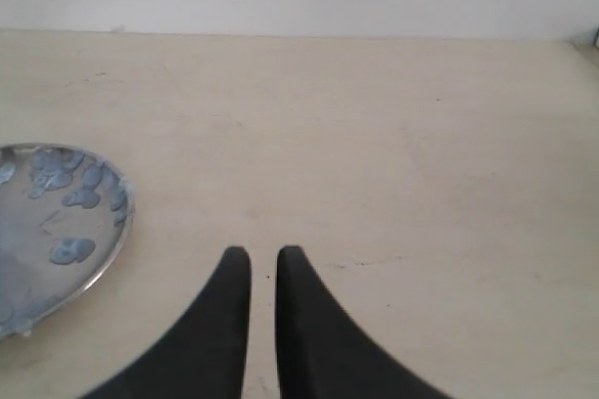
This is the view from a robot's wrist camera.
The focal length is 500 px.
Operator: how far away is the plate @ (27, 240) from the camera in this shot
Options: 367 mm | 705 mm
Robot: 367 mm
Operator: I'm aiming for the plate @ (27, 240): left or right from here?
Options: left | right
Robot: left
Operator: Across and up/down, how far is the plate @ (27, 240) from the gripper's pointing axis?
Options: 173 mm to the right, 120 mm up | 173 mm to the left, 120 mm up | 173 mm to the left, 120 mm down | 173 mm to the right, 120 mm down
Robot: 173 mm to the left, 120 mm down
